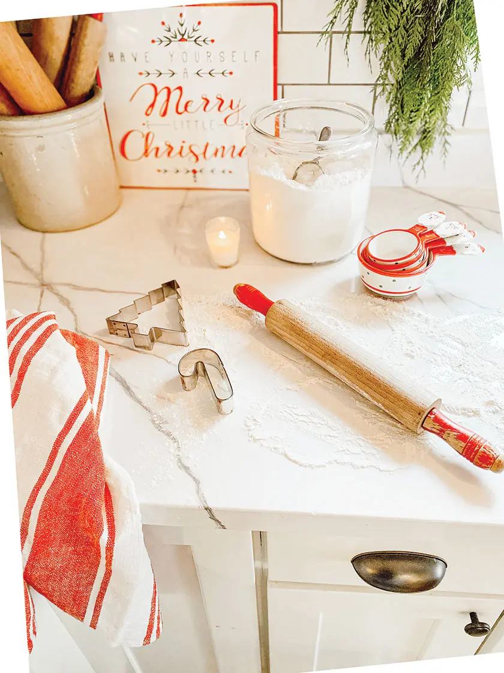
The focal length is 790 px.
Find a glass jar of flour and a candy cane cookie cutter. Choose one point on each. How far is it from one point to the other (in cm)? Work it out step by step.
Glass jar of flour: pixel (309, 178), depth: about 101.4 cm
Candy cane cookie cutter: pixel (210, 373), depth: about 91.8 cm
Difference in the image plane: about 27.3 cm
Depth difference = 101.4 - 91.8 = 9.6 cm
Straight-line distance = sqrt(difference in the image plane^2 + depth difference^2) = sqrt(27.3^2 + 9.6^2) = 28.9 cm
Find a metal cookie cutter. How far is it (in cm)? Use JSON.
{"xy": [155, 332], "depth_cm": 95.9}
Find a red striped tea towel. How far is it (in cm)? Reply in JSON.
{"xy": [74, 487], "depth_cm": 79.9}
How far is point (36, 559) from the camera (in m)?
0.792
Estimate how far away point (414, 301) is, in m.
1.011
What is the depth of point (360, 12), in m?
1.061
